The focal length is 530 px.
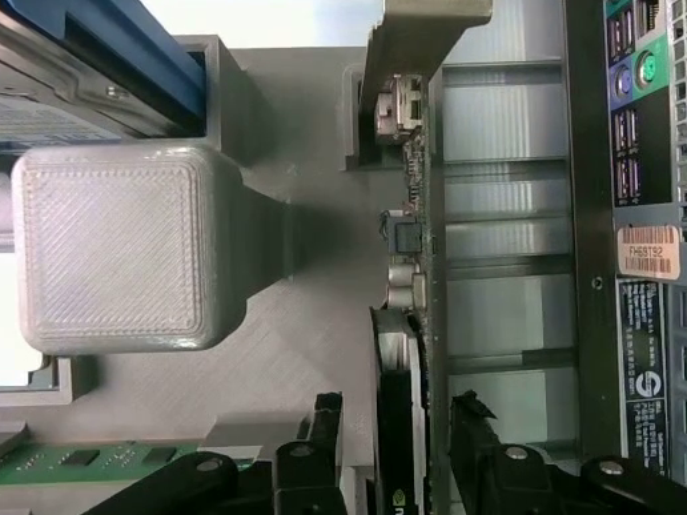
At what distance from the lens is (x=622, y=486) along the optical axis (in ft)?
0.289

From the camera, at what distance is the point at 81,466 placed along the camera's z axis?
19.7 cm

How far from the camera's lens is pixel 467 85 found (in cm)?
21.3

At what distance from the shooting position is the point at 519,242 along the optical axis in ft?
0.706

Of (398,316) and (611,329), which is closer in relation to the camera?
(398,316)

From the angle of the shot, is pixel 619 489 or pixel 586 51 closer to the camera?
pixel 619 489

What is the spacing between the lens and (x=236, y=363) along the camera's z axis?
0.705 ft

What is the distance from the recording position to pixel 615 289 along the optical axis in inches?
7.74

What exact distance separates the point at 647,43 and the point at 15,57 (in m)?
0.177

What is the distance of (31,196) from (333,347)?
15.4 cm

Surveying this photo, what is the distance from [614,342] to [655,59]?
0.104 m

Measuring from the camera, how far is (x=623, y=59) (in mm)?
179

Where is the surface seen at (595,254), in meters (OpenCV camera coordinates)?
(0.097, -0.001, 0.196)

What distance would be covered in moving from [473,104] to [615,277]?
9.0 centimetres

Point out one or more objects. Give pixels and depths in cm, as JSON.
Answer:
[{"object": "grey printed tray", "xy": [309, 347], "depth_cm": 21.4}, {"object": "silver metal bracket", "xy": [424, 1], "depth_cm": 8.8}, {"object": "thin dark flat gpu", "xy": [401, 487], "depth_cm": 13.5}]

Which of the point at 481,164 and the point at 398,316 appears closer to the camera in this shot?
the point at 398,316

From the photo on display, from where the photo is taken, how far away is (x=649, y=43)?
0.537 feet

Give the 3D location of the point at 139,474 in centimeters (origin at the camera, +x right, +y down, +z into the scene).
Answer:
(-7.2, 7.7, 19.0)
